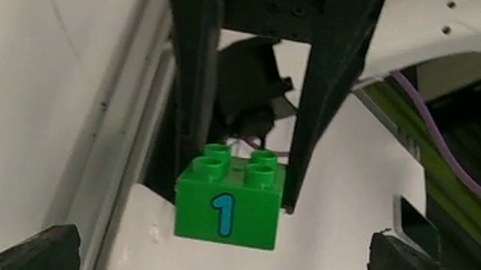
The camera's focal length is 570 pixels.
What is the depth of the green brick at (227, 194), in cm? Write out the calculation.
Actual size ≈ 3.2 cm
Opposite edges: (177, 188), (280, 202)
Size in pixels = √((280 - 177)² + (202 - 188)²) = 104 px
Depth = focal length × actual size / size in pixels = 570 × 3.2 / 104 = 17.5 cm
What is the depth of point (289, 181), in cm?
19.5
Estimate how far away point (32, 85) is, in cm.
50.0
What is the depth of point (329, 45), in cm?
18.1
